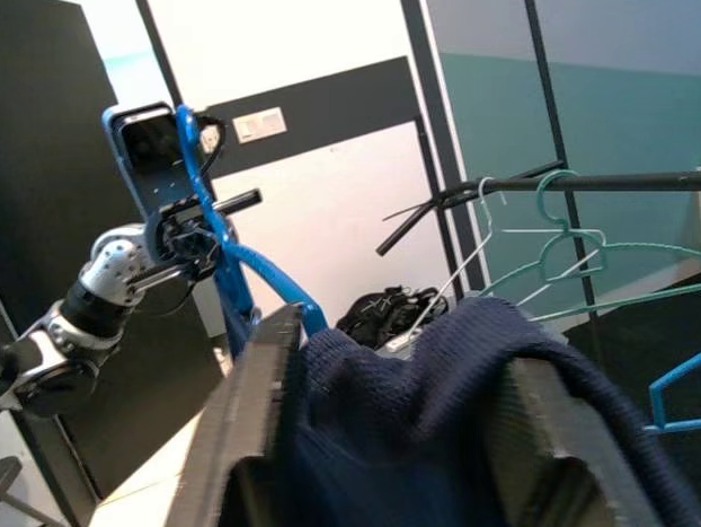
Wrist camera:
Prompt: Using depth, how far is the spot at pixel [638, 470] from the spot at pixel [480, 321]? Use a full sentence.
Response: The straight-line distance between the spot at pixel [638, 470] and the spot at pixel [480, 321] is 3.0 cm.

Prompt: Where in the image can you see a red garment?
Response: The camera can't see the red garment from here.

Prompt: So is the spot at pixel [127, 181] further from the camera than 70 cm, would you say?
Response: no

